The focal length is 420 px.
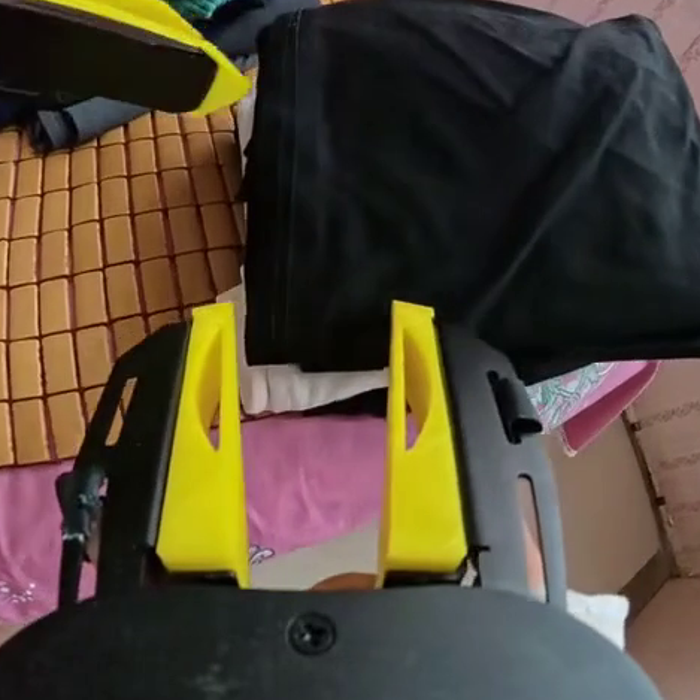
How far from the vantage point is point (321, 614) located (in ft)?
0.163

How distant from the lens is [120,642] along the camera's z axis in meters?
0.043

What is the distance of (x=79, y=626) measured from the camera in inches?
1.70

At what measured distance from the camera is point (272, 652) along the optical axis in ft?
0.148

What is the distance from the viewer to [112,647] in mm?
42

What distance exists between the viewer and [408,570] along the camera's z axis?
63 mm

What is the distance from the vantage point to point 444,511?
6.9 centimetres

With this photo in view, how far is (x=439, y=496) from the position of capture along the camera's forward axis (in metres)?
0.071
